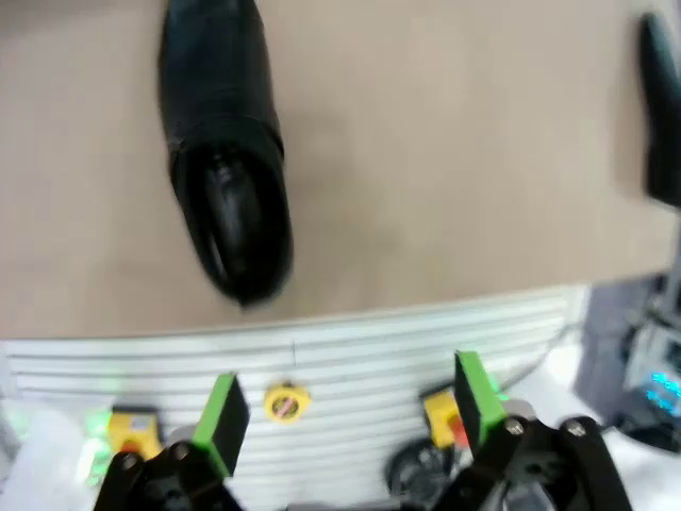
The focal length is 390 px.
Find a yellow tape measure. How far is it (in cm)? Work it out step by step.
Position in the image: (287, 401)
Edge pixels: (265, 404), (309, 404)
Span in pixels = 309 - 265 = 44 px
Physical span ≈ 6.2 cm
Depth = focal length * physical span / span in pixels = 390 * 6.2 / 44 = 55.0 cm
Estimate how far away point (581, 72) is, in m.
0.350
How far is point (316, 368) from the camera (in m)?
0.539
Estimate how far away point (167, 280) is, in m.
0.324
